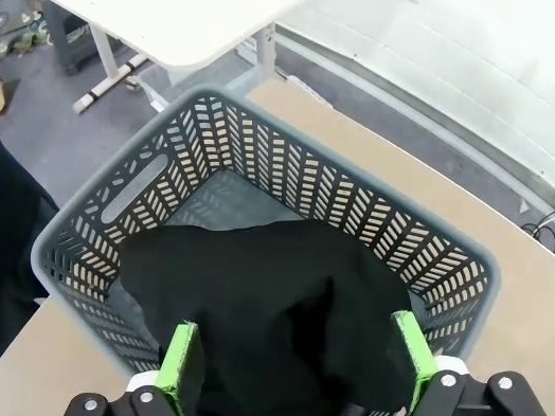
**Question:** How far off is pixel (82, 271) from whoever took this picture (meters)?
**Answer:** 0.317 meters

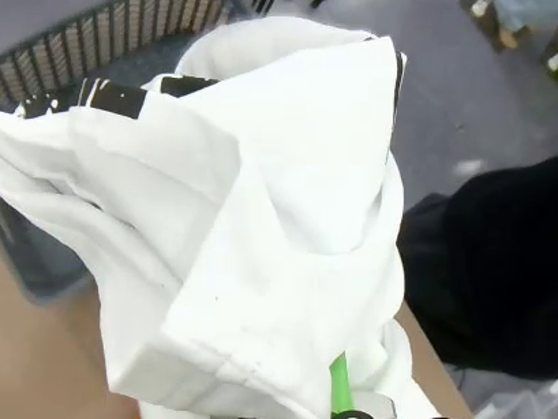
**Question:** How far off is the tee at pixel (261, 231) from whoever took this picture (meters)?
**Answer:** 0.099 meters

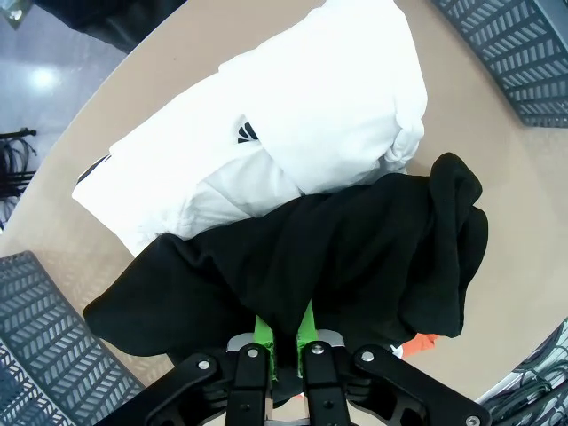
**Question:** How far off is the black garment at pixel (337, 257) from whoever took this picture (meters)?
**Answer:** 0.132 meters

